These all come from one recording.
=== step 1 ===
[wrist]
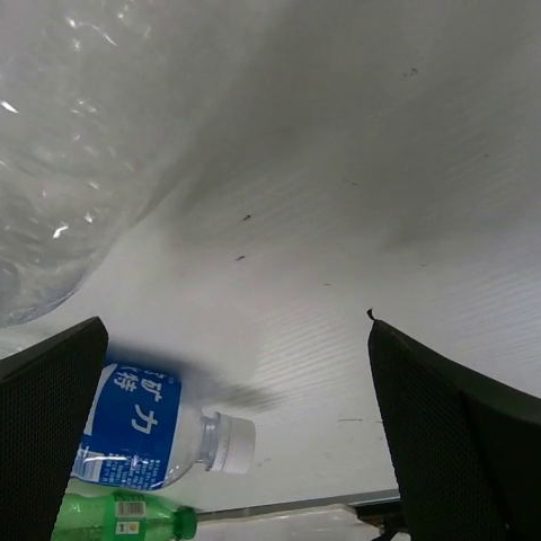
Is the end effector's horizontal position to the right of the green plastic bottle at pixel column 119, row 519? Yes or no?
yes
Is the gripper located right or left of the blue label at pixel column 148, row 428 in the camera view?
right
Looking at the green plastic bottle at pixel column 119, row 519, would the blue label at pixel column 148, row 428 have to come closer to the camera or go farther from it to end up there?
farther
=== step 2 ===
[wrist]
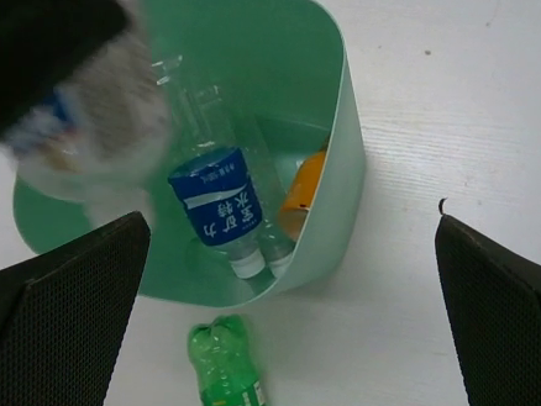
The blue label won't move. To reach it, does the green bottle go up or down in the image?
up
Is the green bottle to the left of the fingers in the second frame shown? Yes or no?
yes
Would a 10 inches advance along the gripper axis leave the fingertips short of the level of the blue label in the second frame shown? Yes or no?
no
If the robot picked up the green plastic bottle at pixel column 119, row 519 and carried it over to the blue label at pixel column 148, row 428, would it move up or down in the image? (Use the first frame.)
up
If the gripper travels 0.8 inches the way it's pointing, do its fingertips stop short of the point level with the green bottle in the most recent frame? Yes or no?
yes
